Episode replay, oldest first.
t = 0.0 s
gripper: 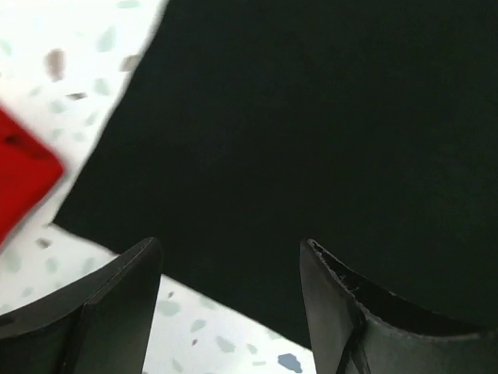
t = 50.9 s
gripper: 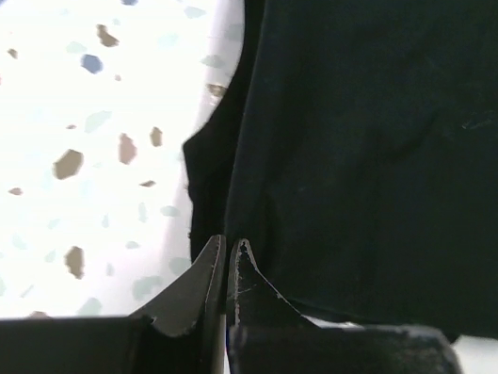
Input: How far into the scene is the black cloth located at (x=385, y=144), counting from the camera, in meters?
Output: ~0.242 m
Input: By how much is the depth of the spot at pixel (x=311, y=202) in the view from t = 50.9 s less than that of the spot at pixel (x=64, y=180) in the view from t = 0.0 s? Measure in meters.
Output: 0.047 m
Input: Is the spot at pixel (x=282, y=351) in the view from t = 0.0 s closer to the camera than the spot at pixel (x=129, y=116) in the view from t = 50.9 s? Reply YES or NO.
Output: NO
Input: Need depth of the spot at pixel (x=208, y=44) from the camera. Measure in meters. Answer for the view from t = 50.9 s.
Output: ~0.256 m
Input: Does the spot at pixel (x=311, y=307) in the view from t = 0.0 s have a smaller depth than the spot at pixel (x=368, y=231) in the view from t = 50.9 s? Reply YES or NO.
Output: YES
